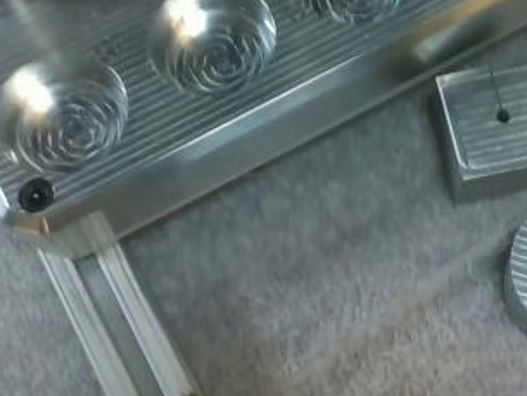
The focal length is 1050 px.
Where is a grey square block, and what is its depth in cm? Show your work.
Pixel: (503, 135)
Edges: (493, 71), (513, 191)
Span in the image = sqrt((513 - 493)**2 + (191 - 71)**2) = 122 px
Actual span ~ 4.2 cm
Depth = focal length * actual span / span in the image = 1050 * 4.2 / 122 = 36.1 cm
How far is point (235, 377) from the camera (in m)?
0.354
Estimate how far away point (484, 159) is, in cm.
35.3
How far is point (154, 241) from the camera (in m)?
0.372
